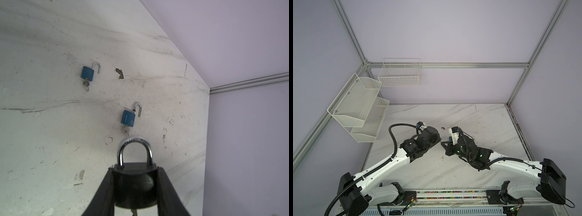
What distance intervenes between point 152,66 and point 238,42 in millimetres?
368

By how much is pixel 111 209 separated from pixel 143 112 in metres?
0.31

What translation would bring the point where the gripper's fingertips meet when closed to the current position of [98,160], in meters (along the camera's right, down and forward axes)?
(-0.099, 0.063, 0.179)

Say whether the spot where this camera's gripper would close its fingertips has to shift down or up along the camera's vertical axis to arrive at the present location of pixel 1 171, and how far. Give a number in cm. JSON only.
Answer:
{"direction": "down", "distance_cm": 4.1}

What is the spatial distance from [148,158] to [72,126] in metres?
0.21

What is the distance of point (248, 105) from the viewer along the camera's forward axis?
66.0 cm

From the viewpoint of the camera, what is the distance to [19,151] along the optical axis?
187 mm

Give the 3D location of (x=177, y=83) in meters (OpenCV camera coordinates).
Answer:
(0.137, -0.096, 0.529)

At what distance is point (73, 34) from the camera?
0.26 metres

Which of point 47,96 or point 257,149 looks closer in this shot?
point 47,96

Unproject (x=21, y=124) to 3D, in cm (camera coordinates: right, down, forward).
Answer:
(-20.7, 2.6, 19.1)

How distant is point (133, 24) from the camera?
38.5 cm

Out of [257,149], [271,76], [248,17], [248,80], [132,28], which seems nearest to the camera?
[132,28]

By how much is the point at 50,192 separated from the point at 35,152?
2.94 inches

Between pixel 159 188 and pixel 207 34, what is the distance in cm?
58.0

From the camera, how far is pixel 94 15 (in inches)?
11.70

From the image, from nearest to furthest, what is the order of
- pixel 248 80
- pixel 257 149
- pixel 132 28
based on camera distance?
1. pixel 132 28
2. pixel 257 149
3. pixel 248 80

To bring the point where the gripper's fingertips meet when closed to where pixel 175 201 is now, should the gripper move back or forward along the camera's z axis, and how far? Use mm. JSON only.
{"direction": "back", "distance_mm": 28}

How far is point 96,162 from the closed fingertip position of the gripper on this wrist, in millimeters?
213

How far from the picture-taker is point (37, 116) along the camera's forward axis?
206mm

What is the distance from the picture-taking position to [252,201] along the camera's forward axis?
53.5 centimetres

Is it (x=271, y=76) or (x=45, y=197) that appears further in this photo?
(x=271, y=76)

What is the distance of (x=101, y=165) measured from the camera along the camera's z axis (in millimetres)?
277

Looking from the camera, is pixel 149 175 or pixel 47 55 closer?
pixel 149 175

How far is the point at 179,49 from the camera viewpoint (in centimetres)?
58.5

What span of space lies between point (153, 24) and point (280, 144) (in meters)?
0.68

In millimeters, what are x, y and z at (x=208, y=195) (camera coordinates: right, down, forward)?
(318, 409, 638)
